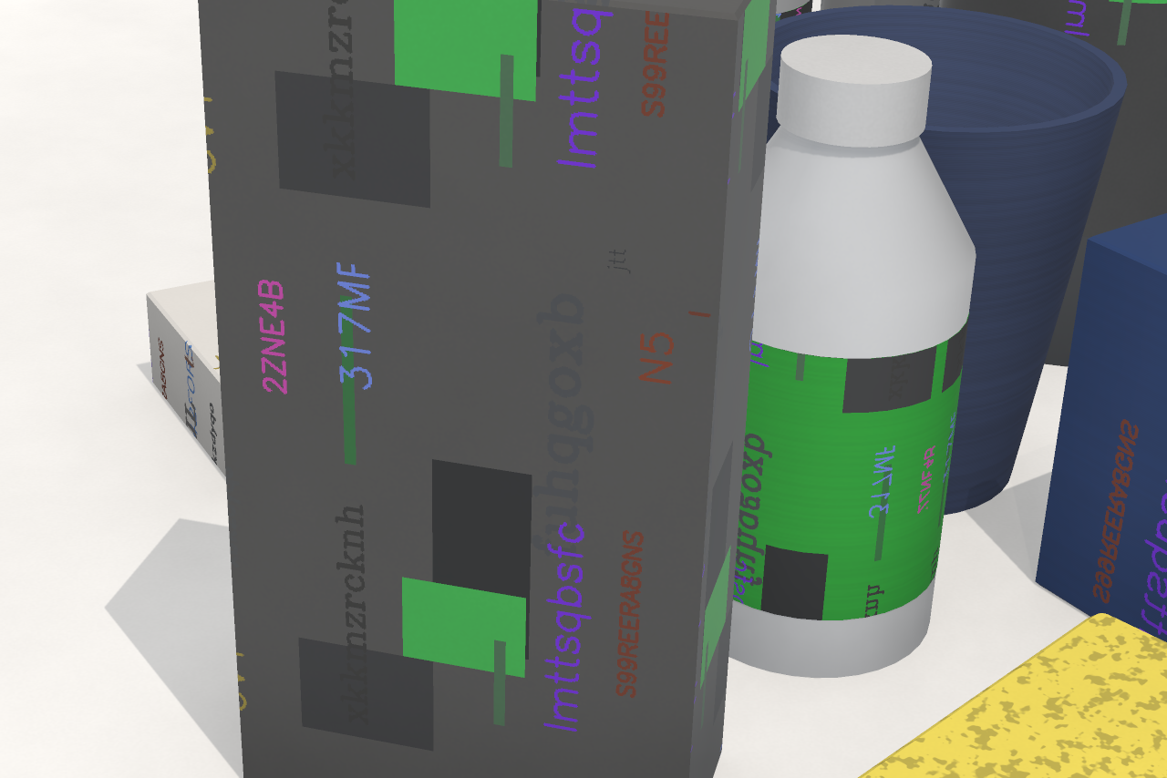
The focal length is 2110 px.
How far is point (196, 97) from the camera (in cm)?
76.3
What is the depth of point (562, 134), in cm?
33.8
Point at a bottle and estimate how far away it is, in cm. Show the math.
Pixel: (849, 367)
Endpoints: (836, 677), (883, 38)
Apparent span = sqrt((883 - 836)^2 + (677 - 38)^2) = 641 px
Real span: about 13.6 cm
Depth = focal length * real span / apparent span = 2110 * 13.6 / 641 = 44.8 cm
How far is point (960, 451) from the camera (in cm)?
50.7
